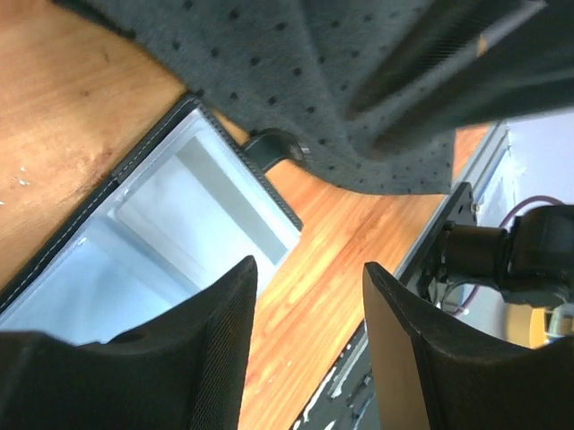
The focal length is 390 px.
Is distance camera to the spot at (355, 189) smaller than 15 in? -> yes
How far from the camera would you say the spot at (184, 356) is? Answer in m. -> 0.067 m
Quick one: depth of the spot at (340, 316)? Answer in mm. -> 292 mm
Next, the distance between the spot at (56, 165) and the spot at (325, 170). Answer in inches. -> 6.0 in
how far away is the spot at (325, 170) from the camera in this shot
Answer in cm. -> 25.3 cm
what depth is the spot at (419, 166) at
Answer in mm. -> 353 mm
